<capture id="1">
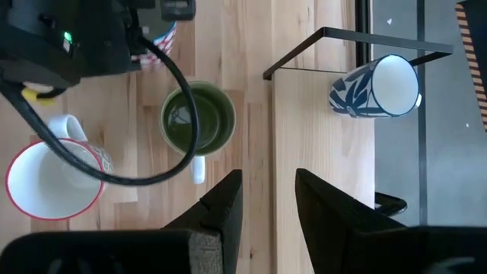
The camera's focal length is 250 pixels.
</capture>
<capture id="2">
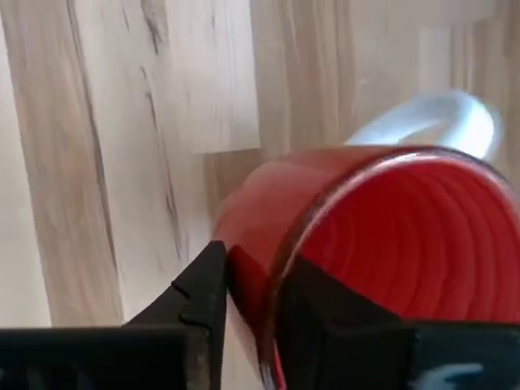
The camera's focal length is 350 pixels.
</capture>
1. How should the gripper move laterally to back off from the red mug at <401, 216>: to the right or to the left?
left
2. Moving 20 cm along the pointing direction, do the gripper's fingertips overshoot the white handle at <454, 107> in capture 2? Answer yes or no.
Yes.
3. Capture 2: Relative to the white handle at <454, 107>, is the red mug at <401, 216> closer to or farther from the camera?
closer
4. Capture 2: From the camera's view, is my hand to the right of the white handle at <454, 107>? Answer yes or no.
No.
